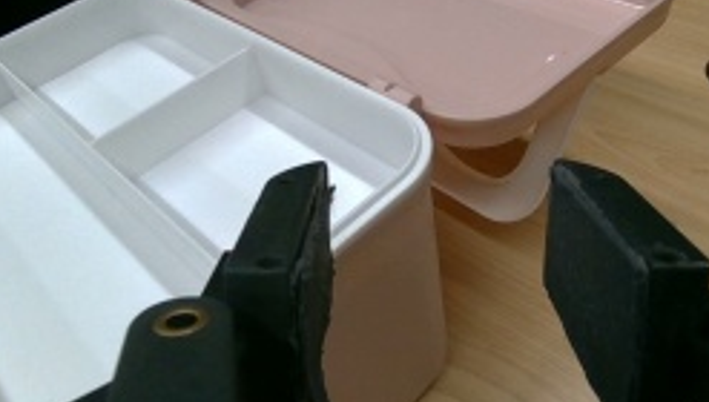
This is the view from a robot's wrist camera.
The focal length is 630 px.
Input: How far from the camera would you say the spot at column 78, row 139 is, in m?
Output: About 0.232 metres.
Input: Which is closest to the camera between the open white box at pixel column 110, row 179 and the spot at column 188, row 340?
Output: The spot at column 188, row 340 is in front.
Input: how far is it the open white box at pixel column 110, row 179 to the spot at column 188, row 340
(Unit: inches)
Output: 6.7 inches or so.
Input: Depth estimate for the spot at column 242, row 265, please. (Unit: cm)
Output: About 7.2 centimetres.
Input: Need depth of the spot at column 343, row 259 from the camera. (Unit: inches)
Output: Approximately 6.9 inches.
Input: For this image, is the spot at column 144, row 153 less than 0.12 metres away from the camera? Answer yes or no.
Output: no
